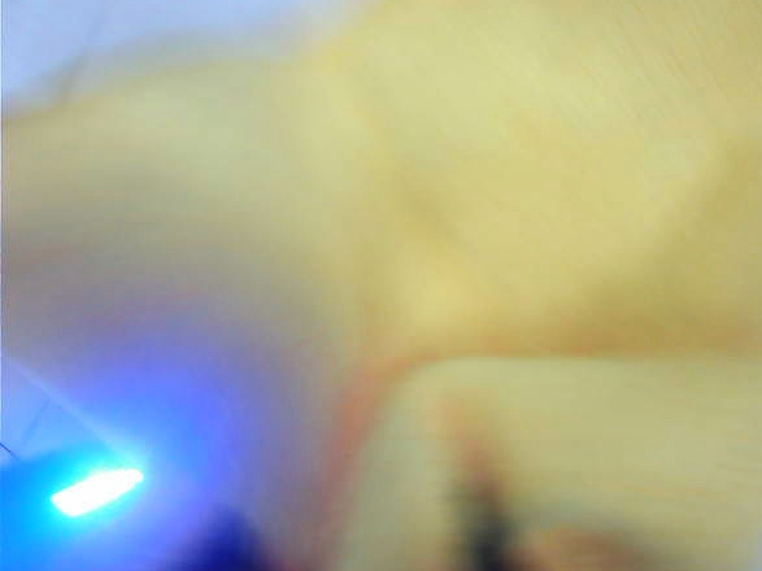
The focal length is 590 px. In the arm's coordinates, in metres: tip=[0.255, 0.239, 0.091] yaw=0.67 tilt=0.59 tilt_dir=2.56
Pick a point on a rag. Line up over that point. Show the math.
Rag: at (519, 186)
Where the gripper would land: (428, 418)
Offset right in the picture ~ 0.021 m
Offset up in the picture ~ 0.055 m
Picture right, in the arm's axes = (cos(yaw), sin(yaw)) = (cos(0.67), sin(0.67)) = (0.784, 0.621)
Picture up, in the arm's axes = (-sin(yaw), cos(yaw)) = (-0.621, 0.784)
Move = offset right * picture right + offset up * picture up = 0.021 * (0.784, 0.621) + 0.055 * (-0.621, 0.784) = (-0.018, 0.056) m
New position = tip + move = (0.255, 0.239) + (-0.018, 0.056) = (0.237, 0.295) m
Length of the move = sqrt((-0.018)**2 + 0.056**2) = 0.059 m
Already lined up (within 0.02 m)? 0.059 >= 0.02, so no
